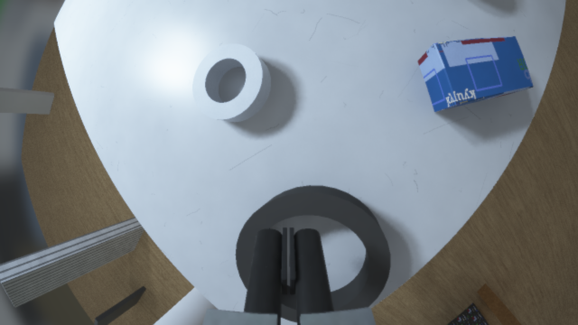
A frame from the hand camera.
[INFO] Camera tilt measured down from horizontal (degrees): 77
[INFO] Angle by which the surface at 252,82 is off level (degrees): 0
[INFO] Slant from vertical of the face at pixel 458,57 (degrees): 90
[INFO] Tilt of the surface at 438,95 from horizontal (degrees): 90
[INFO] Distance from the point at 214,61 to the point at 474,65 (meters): 0.170
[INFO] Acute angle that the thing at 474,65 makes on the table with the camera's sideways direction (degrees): 15
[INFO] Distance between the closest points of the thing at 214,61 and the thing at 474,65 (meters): 0.106
